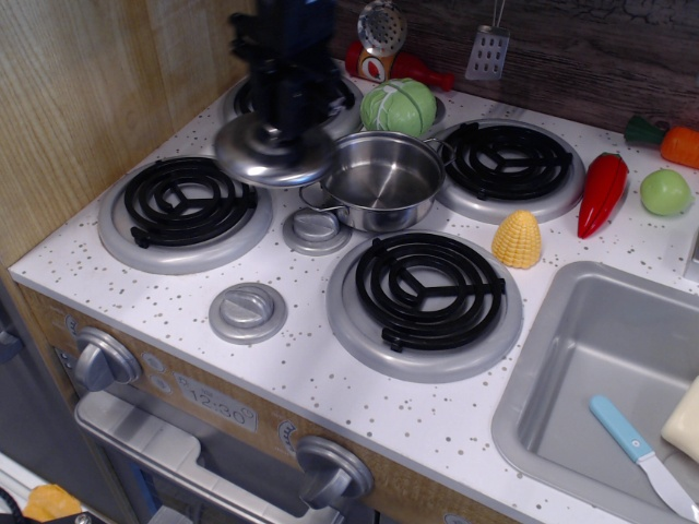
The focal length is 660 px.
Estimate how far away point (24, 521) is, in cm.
25.0
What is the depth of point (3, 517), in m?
0.250
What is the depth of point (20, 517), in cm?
25.0
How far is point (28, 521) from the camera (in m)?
0.250
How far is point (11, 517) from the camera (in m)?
0.250
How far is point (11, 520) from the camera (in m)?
0.250
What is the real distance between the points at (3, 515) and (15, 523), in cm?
0.6
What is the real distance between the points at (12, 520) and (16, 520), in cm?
0.2
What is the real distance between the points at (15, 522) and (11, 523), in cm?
0.2
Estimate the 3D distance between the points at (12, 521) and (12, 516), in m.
0.002
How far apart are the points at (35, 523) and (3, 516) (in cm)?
1.3
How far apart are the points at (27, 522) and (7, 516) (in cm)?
0.9
